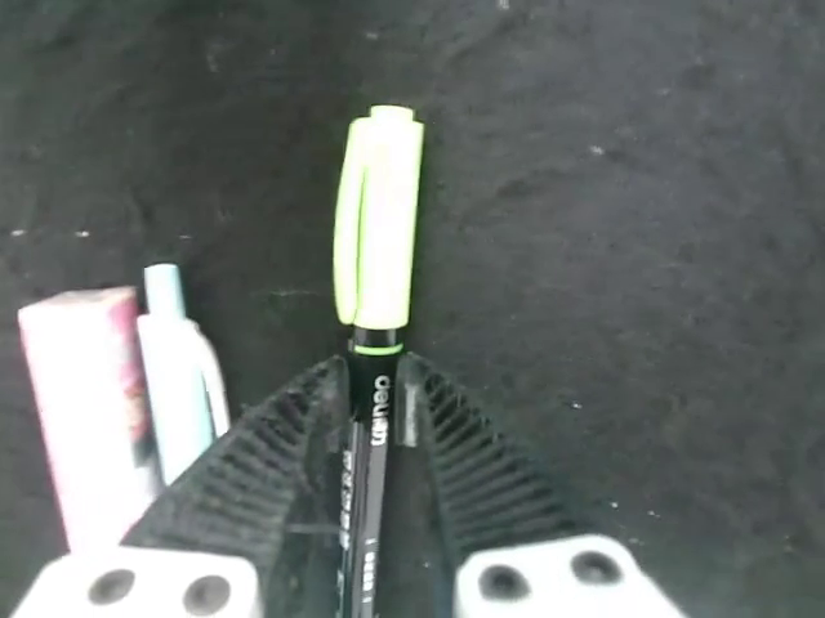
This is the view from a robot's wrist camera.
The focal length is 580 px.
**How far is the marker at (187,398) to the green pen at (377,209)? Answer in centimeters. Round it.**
6 cm

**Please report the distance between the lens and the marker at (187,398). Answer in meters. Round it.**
0.12 m

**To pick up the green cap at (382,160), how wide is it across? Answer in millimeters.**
16 mm

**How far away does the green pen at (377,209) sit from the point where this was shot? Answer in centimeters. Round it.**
12 cm

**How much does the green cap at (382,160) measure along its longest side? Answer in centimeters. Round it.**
4 cm

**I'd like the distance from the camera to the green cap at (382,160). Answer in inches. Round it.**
4 in

